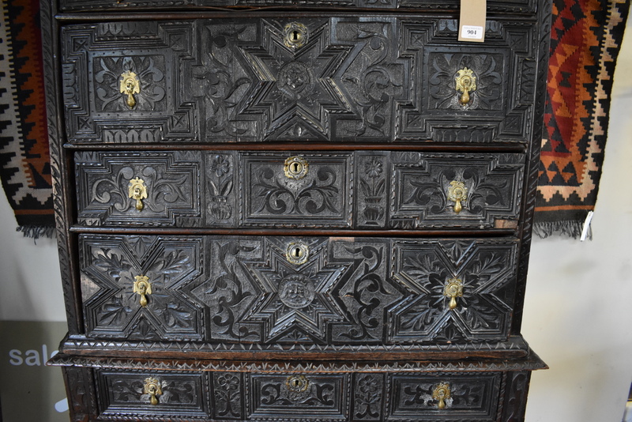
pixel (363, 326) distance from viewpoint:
35 inches.
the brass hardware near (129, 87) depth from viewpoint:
33 inches.
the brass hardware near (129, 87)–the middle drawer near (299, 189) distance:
15 inches.
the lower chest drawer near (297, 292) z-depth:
35 inches.
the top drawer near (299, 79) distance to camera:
33 inches.
